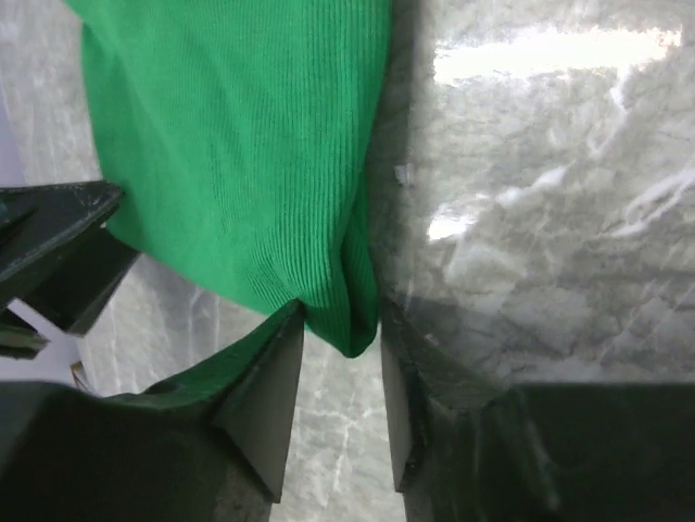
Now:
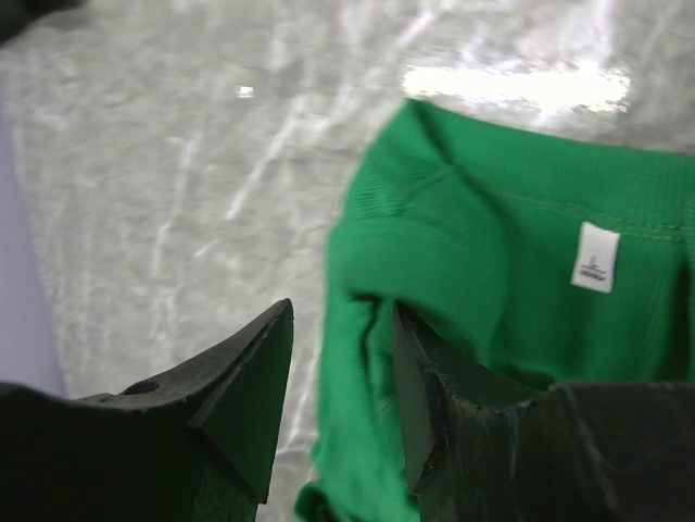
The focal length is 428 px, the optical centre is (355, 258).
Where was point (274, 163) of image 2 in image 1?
out of view
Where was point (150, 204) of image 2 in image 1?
[75, 75]
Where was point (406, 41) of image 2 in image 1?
out of view
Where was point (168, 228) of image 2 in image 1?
hidden
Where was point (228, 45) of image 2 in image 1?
out of view
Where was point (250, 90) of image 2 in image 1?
out of view
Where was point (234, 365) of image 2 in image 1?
on the gripper
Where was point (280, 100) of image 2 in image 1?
out of view
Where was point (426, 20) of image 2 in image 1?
out of view
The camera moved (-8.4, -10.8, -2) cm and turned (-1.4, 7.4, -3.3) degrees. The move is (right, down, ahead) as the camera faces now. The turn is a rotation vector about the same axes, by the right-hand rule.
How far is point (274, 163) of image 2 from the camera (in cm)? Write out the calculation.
Match in image 1: out of view, so can't triangulate
Depth ≈ 20.1 cm
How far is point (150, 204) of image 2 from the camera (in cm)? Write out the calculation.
Match in image 1: (75, 75)
Lens distortion: small
Without the rotation = (75, 75) rotated by (1.4, -7.4, 3.3) degrees = (-3, 24)
Shift in y = 24 − 204 = -180 px
Pixels from centre = 24 − 258 = -234 px
Depth = (focal length × move down − pixels from centre × move ahead) ÷ shift = (428 × (-10.8) − (-234) × (-2)) ÷ (-180) = (-4622.4 − 468) ÷ (-180) = -5090.4 ÷ (-180) = 28.3 cm
